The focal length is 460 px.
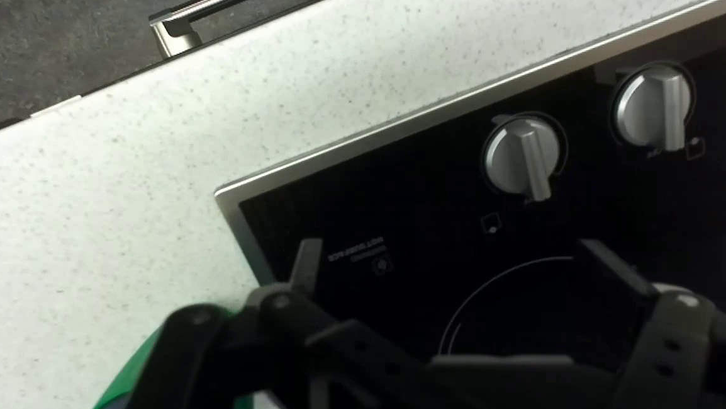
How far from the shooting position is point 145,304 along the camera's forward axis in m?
0.273

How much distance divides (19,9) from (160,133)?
41.97 inches

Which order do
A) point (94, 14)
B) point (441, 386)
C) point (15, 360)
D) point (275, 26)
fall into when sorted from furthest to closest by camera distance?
point (94, 14) > point (15, 360) > point (275, 26) > point (441, 386)

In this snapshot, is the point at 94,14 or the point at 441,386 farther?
the point at 94,14

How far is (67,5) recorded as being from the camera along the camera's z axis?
998 mm

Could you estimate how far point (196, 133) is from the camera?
239 millimetres

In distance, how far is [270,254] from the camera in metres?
0.265

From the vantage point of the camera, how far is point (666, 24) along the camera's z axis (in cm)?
23.9

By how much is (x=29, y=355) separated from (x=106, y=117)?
15.8 centimetres

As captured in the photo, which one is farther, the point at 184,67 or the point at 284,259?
the point at 284,259

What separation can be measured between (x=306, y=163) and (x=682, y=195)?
0.226m

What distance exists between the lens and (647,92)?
0.811 ft

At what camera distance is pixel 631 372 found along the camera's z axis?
0.274 feet

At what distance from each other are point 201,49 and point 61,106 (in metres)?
0.076

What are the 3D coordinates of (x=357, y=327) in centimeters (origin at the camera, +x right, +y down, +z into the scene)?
(-0.1, 2.6, 9.8)

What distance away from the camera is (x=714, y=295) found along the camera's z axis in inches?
12.24

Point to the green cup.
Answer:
[131,367]

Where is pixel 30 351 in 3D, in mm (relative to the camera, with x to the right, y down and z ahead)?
(-199, 88, 276)
